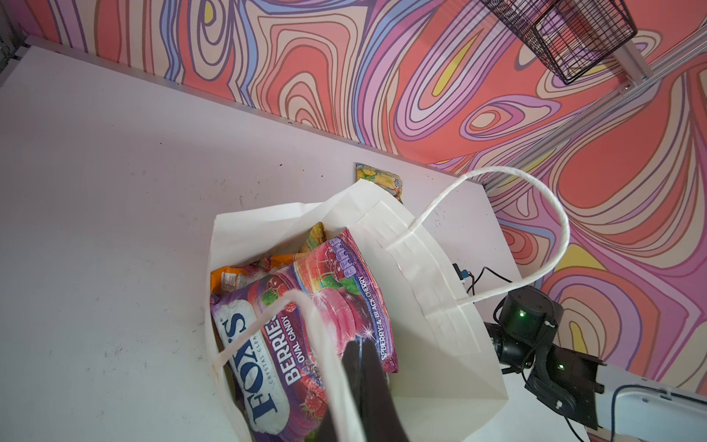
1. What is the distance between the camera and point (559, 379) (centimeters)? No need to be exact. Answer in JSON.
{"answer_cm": 34}
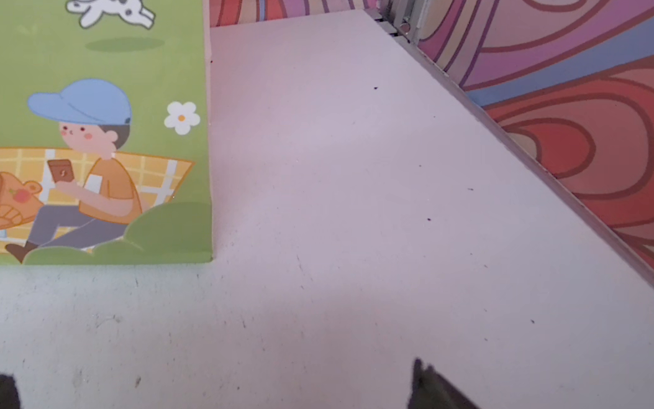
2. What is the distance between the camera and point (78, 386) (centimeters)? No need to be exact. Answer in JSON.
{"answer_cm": 16}
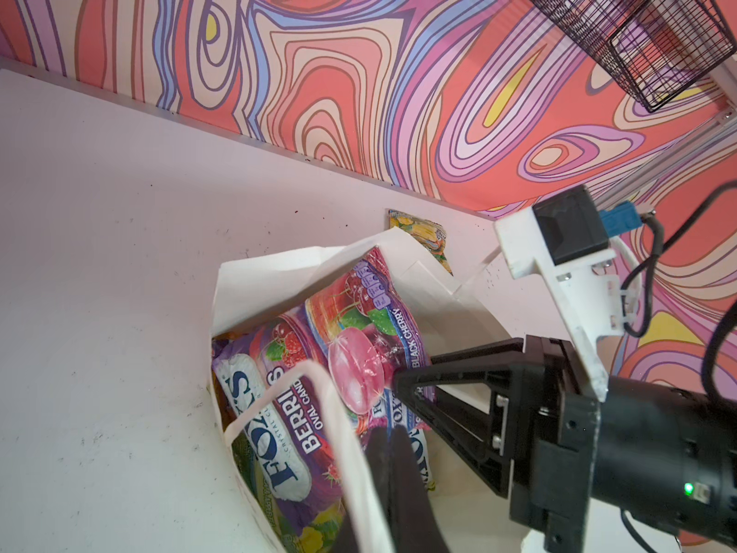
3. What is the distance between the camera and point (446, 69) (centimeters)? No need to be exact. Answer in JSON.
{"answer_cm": 51}
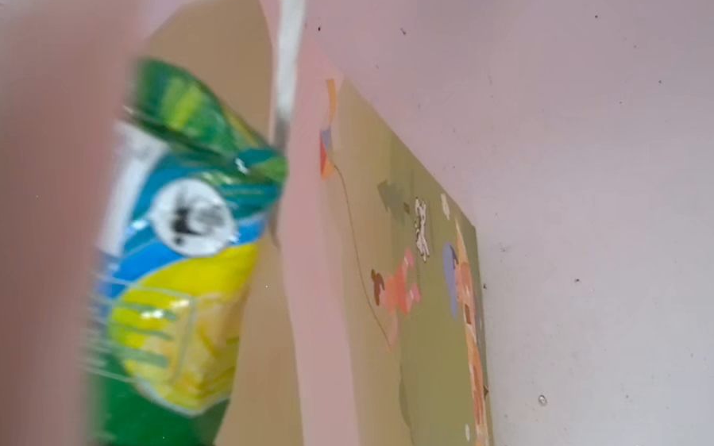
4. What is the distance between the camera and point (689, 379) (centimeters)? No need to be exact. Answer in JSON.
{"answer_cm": 32}
